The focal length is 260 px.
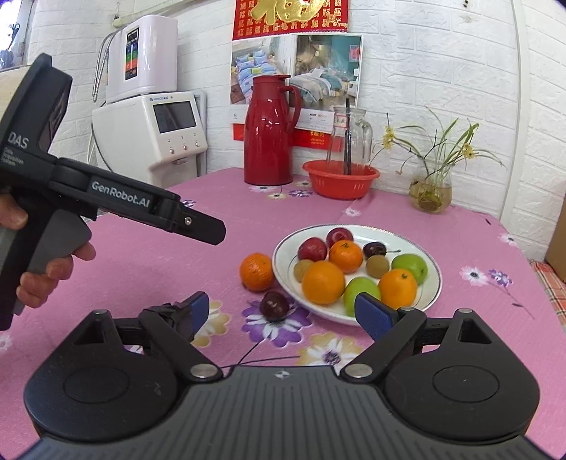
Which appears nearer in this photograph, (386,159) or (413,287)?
(413,287)

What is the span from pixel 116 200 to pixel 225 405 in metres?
0.125

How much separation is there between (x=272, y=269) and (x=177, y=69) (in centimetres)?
90.8

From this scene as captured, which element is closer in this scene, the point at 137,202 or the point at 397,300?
the point at 137,202

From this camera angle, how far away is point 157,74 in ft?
2.153

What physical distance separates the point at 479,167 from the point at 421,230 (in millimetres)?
302

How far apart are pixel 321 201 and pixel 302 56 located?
404 millimetres

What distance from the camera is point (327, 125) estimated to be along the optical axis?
2.140ft

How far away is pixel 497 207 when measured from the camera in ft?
1.737

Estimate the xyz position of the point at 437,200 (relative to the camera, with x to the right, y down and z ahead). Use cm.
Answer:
(33.8, -6.3, 50.8)

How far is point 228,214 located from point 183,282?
0.214 m

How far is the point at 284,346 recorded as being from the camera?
224 millimetres

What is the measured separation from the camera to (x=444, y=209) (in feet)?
1.774

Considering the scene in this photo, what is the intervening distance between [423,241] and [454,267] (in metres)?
0.084

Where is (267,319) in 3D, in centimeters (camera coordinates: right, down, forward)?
(-1.5, 9.0, 25.4)

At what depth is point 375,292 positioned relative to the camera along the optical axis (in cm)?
23.2

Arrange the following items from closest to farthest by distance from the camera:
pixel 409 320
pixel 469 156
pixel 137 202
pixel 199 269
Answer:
pixel 409 320 < pixel 137 202 < pixel 199 269 < pixel 469 156

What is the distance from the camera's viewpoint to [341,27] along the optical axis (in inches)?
20.51

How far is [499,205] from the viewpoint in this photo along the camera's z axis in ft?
1.723

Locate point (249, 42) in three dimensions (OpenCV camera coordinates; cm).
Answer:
(-10.2, -56.1, 64.1)

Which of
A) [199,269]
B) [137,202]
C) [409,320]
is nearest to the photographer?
[409,320]

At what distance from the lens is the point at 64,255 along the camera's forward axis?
5.17 inches

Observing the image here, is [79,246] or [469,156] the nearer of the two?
[79,246]
